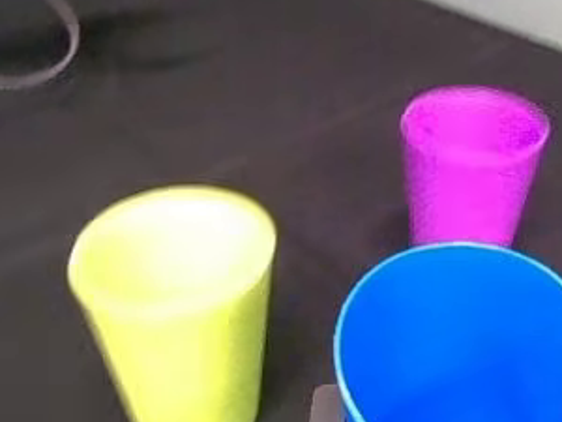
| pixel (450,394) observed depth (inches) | 7.7 |
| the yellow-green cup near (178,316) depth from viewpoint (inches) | 8.7 |
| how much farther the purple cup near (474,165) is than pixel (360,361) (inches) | 4.4 |
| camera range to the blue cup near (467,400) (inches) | 7.7 |
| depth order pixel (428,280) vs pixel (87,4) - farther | pixel (87,4) |
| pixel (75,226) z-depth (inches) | 15.9 |
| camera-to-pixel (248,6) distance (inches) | 26.4 |
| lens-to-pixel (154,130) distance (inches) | 19.1 |
